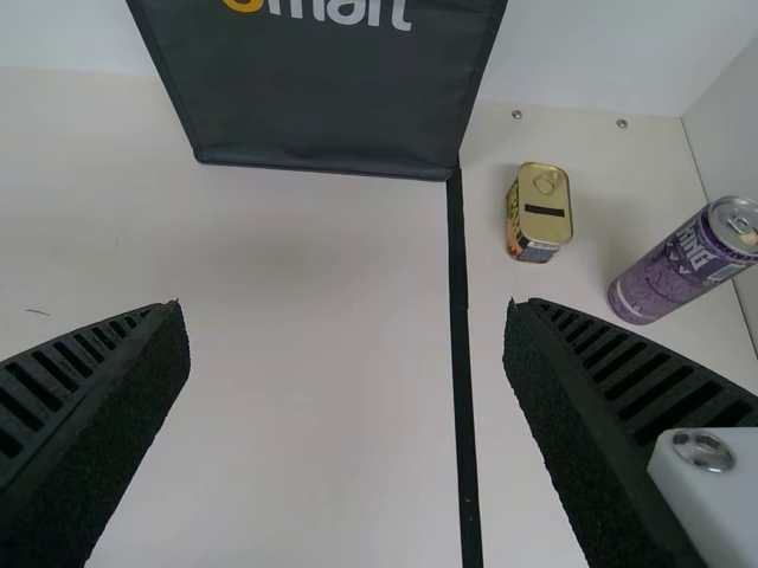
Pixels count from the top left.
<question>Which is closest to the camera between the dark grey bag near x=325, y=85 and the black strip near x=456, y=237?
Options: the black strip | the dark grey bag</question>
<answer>the dark grey bag</answer>
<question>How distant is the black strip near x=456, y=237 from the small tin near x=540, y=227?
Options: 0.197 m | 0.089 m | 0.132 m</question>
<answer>0.089 m</answer>
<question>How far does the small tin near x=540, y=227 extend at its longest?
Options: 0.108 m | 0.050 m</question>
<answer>0.108 m</answer>
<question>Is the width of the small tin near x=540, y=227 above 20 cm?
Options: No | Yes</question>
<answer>No</answer>
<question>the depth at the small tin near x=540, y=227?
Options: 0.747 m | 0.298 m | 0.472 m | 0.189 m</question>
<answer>0.472 m</answer>
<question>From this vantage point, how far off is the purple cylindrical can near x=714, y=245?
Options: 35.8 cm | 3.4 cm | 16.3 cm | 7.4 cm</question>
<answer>35.8 cm</answer>
